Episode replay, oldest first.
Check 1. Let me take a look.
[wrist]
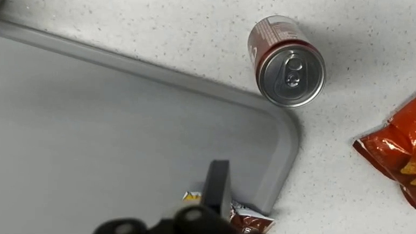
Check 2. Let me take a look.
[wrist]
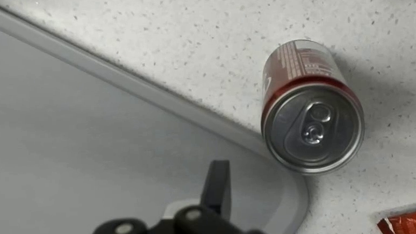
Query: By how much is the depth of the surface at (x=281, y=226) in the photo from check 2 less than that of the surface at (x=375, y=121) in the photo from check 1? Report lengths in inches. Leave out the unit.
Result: 3.4
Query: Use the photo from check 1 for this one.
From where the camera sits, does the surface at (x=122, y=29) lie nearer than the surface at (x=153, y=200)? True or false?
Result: true
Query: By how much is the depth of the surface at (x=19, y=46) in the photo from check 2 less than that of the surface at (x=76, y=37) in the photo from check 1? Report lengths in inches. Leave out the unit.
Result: 3.4
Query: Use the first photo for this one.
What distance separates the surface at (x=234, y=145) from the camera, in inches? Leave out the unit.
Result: 17.7
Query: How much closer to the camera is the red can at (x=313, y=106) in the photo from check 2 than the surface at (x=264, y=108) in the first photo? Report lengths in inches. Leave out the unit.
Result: 9.1
